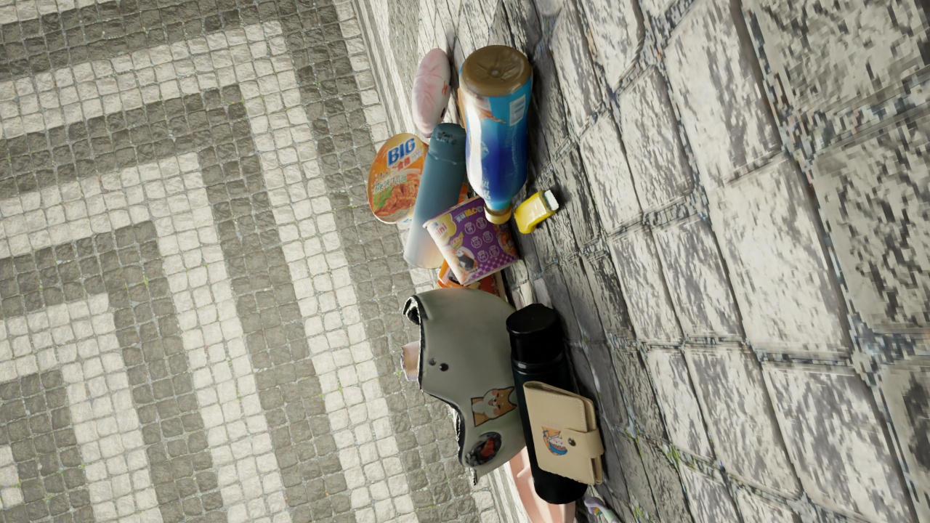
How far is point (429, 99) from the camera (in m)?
0.97
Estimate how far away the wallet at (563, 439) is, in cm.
72.7
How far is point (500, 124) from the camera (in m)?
0.63
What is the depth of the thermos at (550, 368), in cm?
79.6
